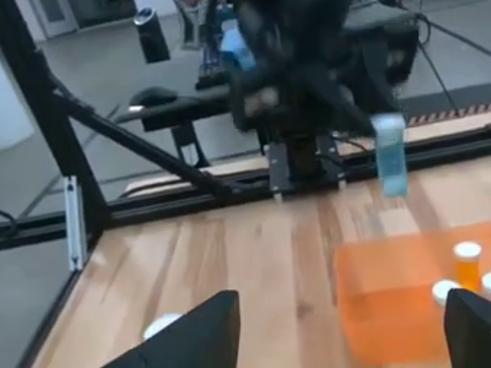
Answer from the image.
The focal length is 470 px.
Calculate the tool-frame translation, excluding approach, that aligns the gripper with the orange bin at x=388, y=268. 3.8 in right and 6.9 in down
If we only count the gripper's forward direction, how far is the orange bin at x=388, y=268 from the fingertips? about 15.8 in
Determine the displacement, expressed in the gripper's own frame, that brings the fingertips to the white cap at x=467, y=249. 6.6 in right, 5.2 in down and 13.9 in forward
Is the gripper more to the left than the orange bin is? yes
